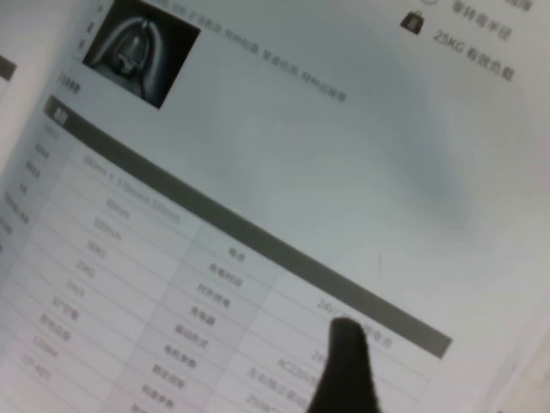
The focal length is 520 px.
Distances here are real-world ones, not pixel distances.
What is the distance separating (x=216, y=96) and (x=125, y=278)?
76 mm

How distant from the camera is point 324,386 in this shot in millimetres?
88

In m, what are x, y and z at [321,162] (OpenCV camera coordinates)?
(0.017, -0.020, 0.187)

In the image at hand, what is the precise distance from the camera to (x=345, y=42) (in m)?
0.188

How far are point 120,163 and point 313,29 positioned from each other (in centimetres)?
8.8

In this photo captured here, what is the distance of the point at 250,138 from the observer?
0.627 ft

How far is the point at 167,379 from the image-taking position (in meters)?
0.192

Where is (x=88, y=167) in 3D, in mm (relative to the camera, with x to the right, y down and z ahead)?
(-73, -20, 207)

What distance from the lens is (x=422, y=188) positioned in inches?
7.23

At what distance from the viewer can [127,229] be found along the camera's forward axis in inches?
7.81

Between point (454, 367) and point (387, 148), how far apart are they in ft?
0.262

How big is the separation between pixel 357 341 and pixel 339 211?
8.8 centimetres

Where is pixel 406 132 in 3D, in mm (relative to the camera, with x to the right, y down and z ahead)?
(47, -30, 184)

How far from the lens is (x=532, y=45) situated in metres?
0.181

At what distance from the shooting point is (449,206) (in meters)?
0.183

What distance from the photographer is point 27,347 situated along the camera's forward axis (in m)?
0.208

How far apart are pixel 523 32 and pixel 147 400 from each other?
0.187m

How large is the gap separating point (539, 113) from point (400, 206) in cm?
5.6
